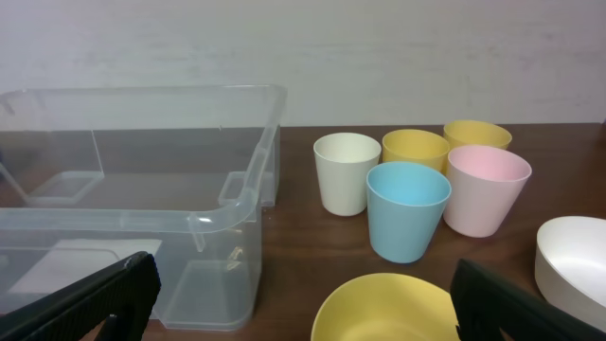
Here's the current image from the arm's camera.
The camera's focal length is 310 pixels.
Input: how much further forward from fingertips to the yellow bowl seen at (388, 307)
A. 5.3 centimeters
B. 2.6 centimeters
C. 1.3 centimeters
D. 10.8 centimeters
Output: D. 10.8 centimeters
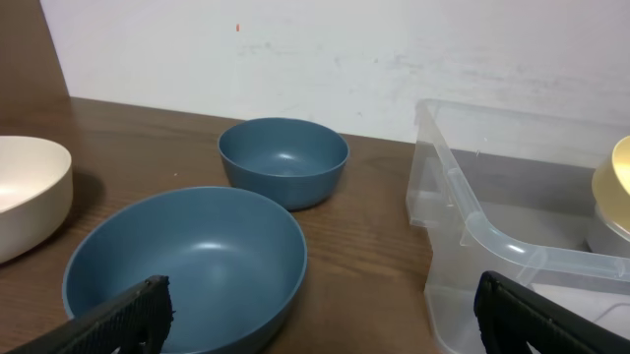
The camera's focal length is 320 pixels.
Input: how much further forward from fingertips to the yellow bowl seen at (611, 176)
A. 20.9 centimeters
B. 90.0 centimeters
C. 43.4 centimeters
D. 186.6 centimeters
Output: A. 20.9 centimeters
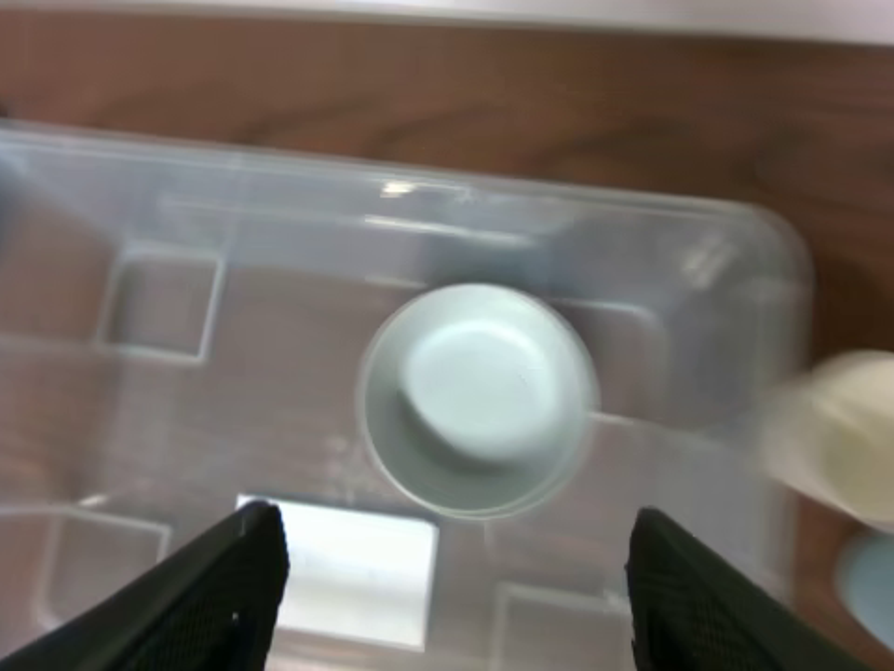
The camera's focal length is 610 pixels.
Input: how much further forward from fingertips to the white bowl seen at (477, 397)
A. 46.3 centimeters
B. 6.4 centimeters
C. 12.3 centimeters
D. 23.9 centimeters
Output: D. 23.9 centimeters
